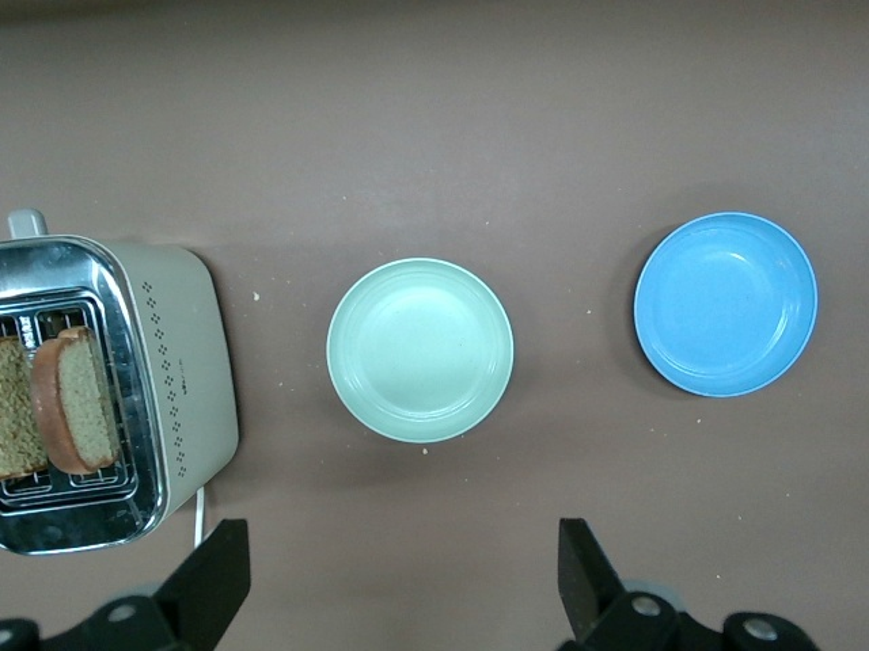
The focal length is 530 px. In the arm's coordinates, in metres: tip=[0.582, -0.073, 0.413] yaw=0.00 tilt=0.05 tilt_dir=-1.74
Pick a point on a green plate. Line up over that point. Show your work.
Green plate: at (421, 338)
Where the gripper would land: (432, 338)
Gap right in the image: about -0.012 m
Gap up in the image: about 0.000 m
Image right, in the arm's axes = (cos(yaw), sin(yaw)) = (cos(0.00), sin(0.00)) = (1.000, 0.000)
Image up, in the arm's axes = (-sin(yaw), cos(yaw)) = (0.000, 1.000)
Move = gap right * image right + gap up * image up = -0.012 * (1.000, 0.000) + 0.000 * (0.000, 1.000) = (-0.012, 0.000) m
New position = tip + move = (0.582, -0.073) + (-0.012, 0.000) = (0.570, -0.073) m
Distance to move = sqrt((-0.012)^2 + 0.000^2) = 0.012 m
Already lined up (within 0.02 m)? 0.012 < 0.02, so yes
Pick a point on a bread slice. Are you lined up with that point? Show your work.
Bread slice: at (74, 414)
Where the gripper would land: (432, 338)
Gap right in the image: about -0.251 m
Gap up in the image: about -0.018 m
Image right, in the arm's axes = (cos(yaw), sin(yaw)) = (cos(0.00), sin(0.00)) = (1.000, 0.000)
Image up, in the arm's axes = (-sin(yaw), cos(yaw)) = (0.000, 1.000)
Move = gap right * image right + gap up * image up = -0.251 * (1.000, 0.000) + (-0.018) * (0.000, 1.000) = (-0.251, -0.018) m
New position = tip + move = (0.582, -0.073) + (-0.251, -0.018) = (0.331, -0.091) m
Distance to move = sqrt((-0.251)^2 + (-0.018)^2) = 0.252 m
Lined up (within 0.02 m)? 0.252 >= 0.02, so no
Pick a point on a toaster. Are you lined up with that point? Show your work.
Toaster: at (145, 297)
Where the gripper would land: (432, 338)
Gap right in the image: about -0.229 m
Gap up in the image: about 0.059 m
Image right, in the arm's axes = (cos(yaw), sin(yaw)) = (cos(0.00), sin(0.00)) = (1.000, 0.000)
Image up, in the arm's axes = (-sin(yaw), cos(yaw)) = (0.000, 1.000)
Move = gap right * image right + gap up * image up = -0.229 * (1.000, 0.000) + 0.059 * (0.000, 1.000) = (-0.229, 0.059) m
New position = tip + move = (0.582, -0.073) + (-0.229, 0.059) = (0.353, -0.014) m
Distance to move = sqrt((-0.229)^2 + 0.059^2) = 0.236 m
Lined up (within 0.02 m)? 0.236 >= 0.02, so no
